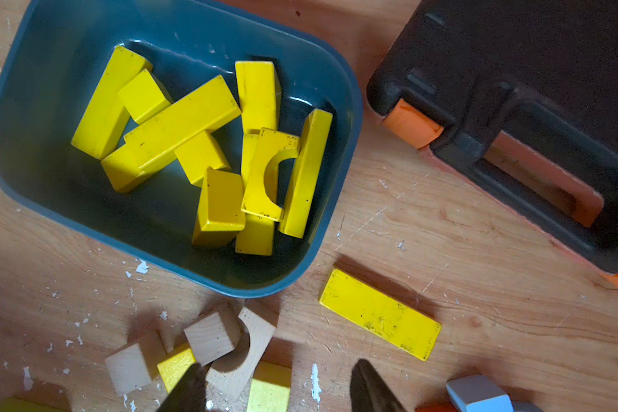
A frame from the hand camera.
(1) Which way should the camera pan to push the blue bin seen at (97, 8) further from the centre of the view, left or right?
Solution: Right
(2) If a camera's view just spans the blue bin seen at (97, 8), would the short yellow block seen at (360, 303) at that same distance fit inside it too?
Solution: Yes
(3) After flipping this image so top swaps with bottom, is the blue bin seen at (97, 8) on the left or right?
Solution: Left
